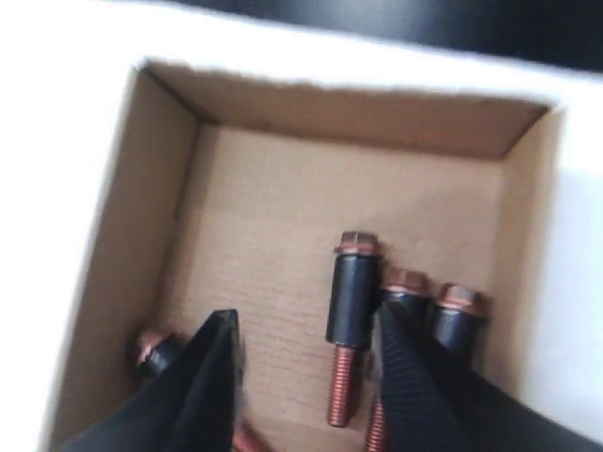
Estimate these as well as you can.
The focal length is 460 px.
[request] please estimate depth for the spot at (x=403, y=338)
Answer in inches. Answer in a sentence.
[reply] The depth of the spot at (x=403, y=338) is 3.8 in.
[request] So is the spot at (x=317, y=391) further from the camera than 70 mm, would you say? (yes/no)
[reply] yes
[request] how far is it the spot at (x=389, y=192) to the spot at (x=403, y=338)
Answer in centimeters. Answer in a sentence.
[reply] Going straight from the spot at (x=389, y=192) to the spot at (x=403, y=338) covers 9.6 cm.
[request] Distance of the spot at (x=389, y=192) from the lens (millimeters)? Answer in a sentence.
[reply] In camera coordinates, the spot at (x=389, y=192) has a depth of 186 mm.
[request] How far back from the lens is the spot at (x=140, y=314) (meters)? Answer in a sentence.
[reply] Relative to the camera, the spot at (x=140, y=314) sits at a depth of 0.181 m.
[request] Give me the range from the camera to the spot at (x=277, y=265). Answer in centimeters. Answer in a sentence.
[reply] From the viewpoint of this photo, the spot at (x=277, y=265) is 18.9 cm away.
